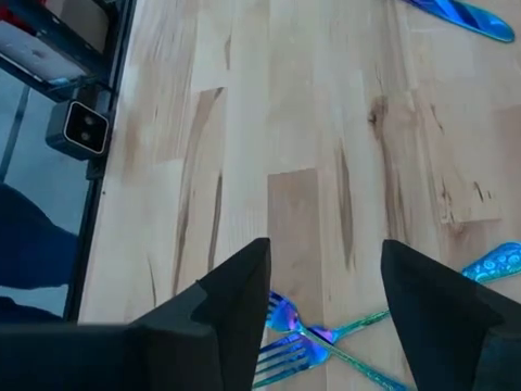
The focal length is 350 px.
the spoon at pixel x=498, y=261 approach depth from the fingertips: 100 millimetres
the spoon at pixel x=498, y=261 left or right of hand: Right
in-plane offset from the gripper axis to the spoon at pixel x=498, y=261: Right: 120 millimetres, down: 64 millimetres
